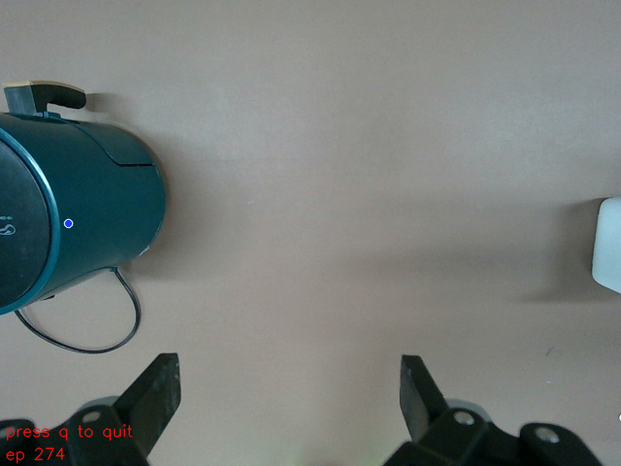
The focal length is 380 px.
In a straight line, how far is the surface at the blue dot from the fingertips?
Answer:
12.6 inches
